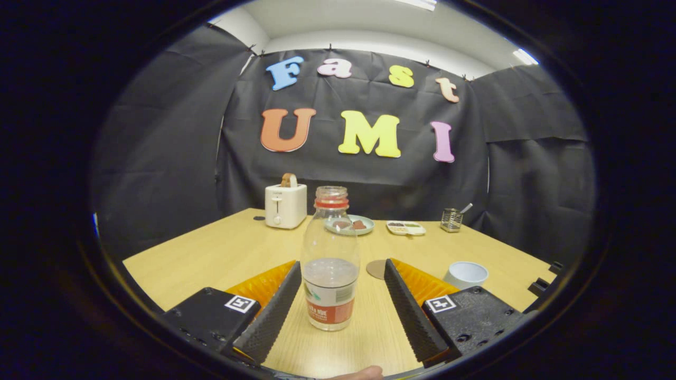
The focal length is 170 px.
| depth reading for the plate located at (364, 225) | 66.1 cm |
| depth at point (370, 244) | 51.3 cm |
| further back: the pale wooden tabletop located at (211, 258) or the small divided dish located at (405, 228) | the small divided dish |
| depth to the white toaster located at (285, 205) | 57.5 cm |
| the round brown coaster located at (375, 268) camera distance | 35.5 cm |
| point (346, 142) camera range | 87.0 cm |
